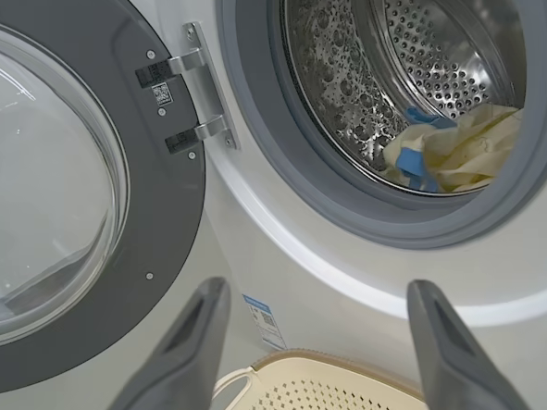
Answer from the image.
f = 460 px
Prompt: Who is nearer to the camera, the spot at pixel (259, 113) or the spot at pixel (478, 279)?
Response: spot at pixel (478, 279)

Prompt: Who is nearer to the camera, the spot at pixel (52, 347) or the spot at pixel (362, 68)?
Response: spot at pixel (52, 347)

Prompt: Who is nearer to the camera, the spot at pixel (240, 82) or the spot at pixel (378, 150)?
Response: spot at pixel (240, 82)

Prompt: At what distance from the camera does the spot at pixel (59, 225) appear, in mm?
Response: 418

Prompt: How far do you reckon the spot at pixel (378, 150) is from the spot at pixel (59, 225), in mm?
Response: 381

